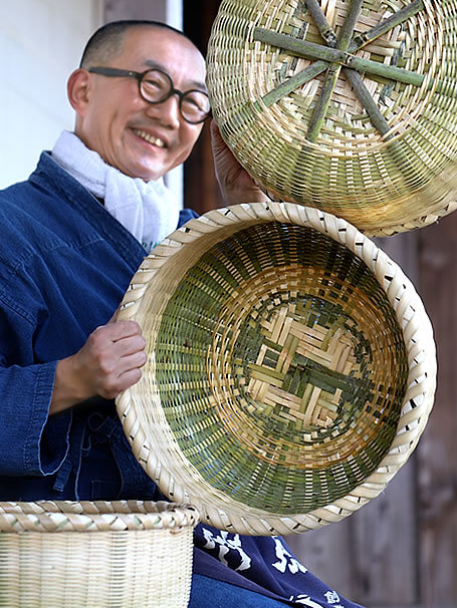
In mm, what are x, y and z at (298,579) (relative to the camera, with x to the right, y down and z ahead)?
(116, 457, 2057)

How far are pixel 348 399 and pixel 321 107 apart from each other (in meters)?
0.49

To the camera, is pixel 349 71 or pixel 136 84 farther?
pixel 136 84

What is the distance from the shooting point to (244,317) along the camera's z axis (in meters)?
2.11

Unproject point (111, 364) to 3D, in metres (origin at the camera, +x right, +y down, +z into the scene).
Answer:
(-0.17, 0.09, 1.75)

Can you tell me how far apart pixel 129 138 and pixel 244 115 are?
0.42m

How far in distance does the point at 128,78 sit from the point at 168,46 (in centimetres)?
10

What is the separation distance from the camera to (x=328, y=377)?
2036 mm

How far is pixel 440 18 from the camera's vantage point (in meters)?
1.80

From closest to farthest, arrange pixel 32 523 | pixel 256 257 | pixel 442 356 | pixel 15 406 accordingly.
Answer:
pixel 32 523, pixel 15 406, pixel 256 257, pixel 442 356

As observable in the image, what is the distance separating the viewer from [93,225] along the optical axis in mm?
2087

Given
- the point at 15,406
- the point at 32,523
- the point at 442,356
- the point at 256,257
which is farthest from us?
the point at 442,356

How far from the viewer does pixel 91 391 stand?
5.82 feet

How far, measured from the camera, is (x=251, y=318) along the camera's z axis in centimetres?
210

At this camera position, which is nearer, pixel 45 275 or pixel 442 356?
pixel 45 275

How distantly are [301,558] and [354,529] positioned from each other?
0.27 meters

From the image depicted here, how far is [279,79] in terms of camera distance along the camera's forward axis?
1859mm

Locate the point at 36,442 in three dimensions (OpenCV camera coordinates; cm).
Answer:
(-28, 20, 178)

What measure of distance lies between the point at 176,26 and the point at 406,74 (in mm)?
1396

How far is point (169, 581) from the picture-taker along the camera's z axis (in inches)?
64.6

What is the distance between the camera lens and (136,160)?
7.35 feet

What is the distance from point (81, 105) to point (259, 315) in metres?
0.56
